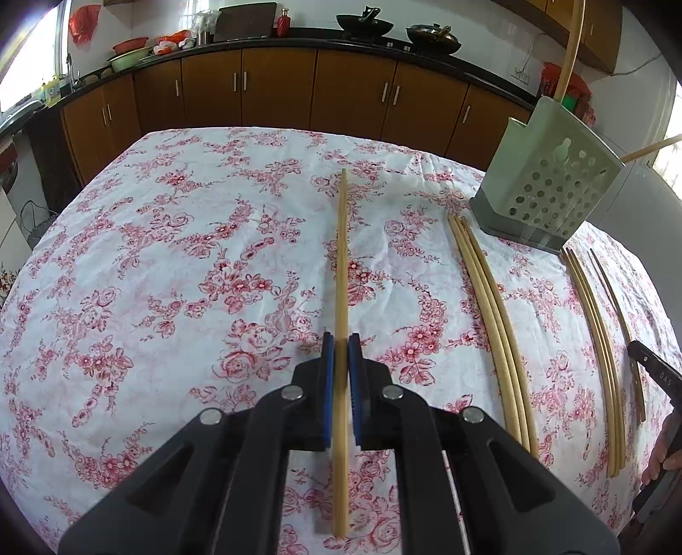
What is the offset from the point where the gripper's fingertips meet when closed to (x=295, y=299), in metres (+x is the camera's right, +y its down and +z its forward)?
(-0.024, -0.023, 0.012)

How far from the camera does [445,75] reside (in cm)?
89.0

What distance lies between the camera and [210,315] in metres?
0.128

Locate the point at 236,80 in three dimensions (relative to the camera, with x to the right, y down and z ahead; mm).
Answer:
(-515, -994, 957)

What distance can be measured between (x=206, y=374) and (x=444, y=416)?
10.4 centimetres

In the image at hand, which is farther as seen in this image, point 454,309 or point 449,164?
point 449,164

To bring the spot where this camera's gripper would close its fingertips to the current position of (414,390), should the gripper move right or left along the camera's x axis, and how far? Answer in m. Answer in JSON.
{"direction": "right", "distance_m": 0.038}

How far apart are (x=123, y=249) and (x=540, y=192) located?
34.2 centimetres

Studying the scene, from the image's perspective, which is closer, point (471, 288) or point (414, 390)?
point (414, 390)

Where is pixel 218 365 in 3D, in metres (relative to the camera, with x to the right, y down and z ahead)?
(-0.058, 0.042, 0.112)

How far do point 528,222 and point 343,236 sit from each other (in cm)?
18.3

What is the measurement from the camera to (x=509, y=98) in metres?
0.896

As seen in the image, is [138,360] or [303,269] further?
[303,269]

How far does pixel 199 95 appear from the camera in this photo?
999 mm

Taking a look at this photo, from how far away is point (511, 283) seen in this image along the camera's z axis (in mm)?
179

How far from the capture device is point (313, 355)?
0.124 meters

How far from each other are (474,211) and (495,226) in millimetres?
30

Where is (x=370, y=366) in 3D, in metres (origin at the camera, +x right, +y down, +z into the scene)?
(0.012, 0.032, 0.093)

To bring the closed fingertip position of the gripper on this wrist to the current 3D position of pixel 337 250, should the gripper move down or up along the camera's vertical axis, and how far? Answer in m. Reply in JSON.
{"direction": "up", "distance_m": 0.053}

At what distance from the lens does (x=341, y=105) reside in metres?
1.083

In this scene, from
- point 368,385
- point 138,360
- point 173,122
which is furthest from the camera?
point 173,122

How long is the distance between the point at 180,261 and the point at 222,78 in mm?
1369

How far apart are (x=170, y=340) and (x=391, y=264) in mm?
141

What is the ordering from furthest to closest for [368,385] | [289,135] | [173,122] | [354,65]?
1. [173,122]
2. [354,65]
3. [289,135]
4. [368,385]

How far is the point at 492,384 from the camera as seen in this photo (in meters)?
0.124

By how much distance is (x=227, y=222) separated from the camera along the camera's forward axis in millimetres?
173

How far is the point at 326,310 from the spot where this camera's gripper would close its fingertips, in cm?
2.2
